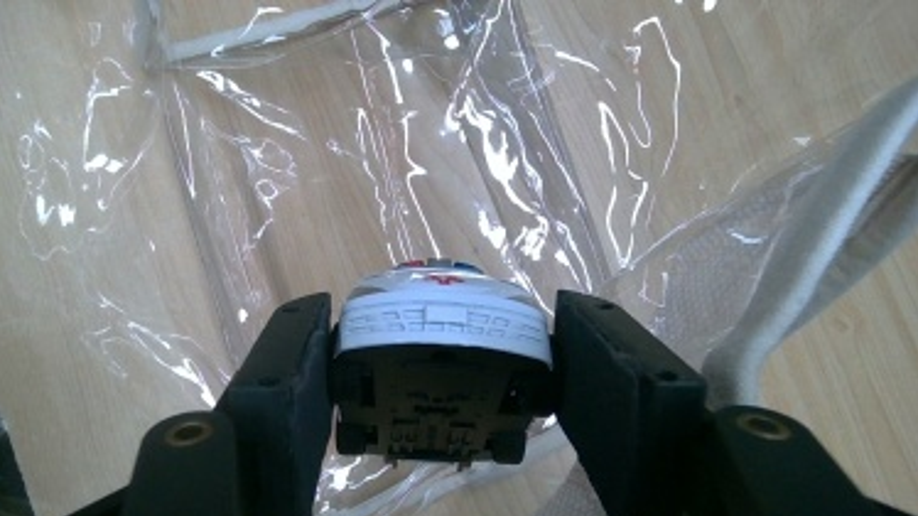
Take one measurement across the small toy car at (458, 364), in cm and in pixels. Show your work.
Physical size ≈ 3.8 cm
Endpoints: (335, 355), (551, 371)
Apparent size = √((551 - 335)² + (371 - 355)²) = 217 px
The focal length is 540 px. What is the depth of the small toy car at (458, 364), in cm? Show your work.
Depth = focal length · physical size / apparent size = 540 · 3.8 / 217 = 9.5 cm
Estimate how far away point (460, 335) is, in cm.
9.0
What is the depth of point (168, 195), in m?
0.260
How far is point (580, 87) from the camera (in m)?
0.291
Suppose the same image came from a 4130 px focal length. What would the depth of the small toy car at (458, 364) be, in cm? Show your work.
Depth = focal length · physical size / apparent size = 4130 · 3.8 / 217 = 72.3 cm
